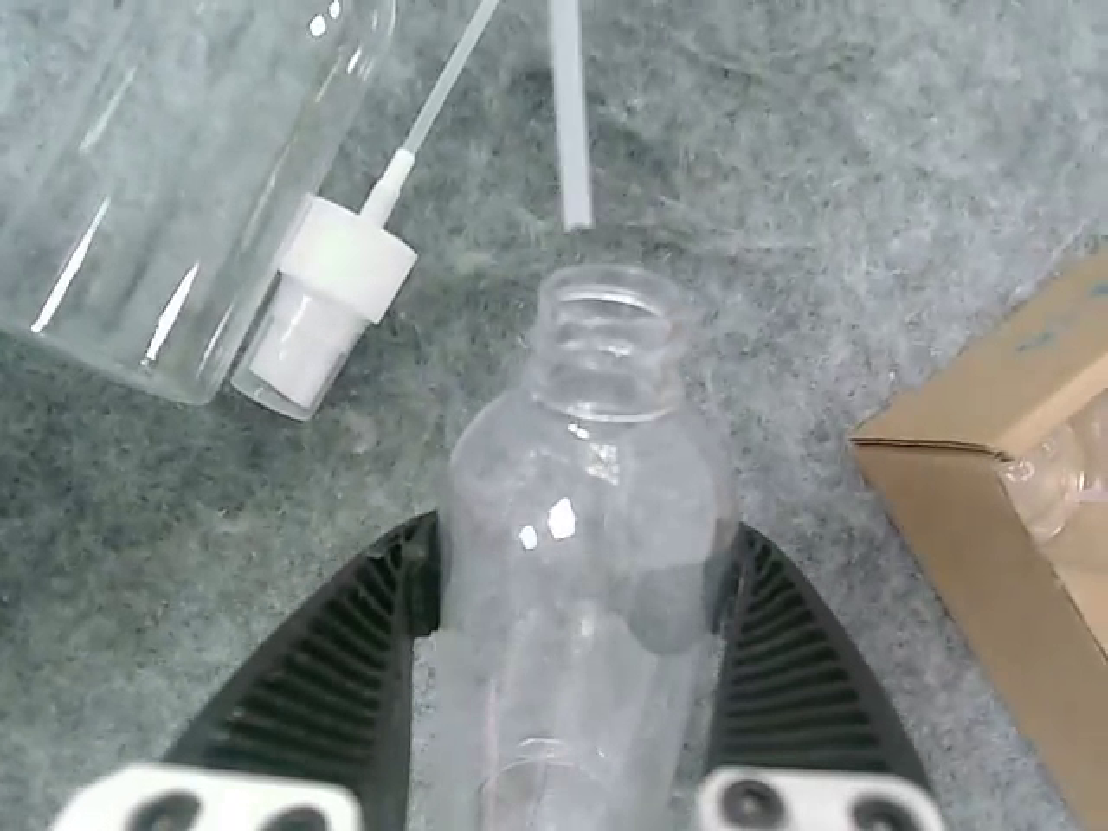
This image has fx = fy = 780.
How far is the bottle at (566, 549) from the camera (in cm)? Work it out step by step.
Real size ≈ 4.5 cm
Opposite edges: (445, 543), (718, 558)
Size in pixels = √((718 − 445)² + (558 − 543)²) = 273 px
Depth = focal length × real size / size in pixels = 780 × 4.5 / 273 = 12.9 cm
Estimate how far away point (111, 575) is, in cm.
15.9
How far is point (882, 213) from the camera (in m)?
0.190
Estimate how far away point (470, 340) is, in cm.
17.1
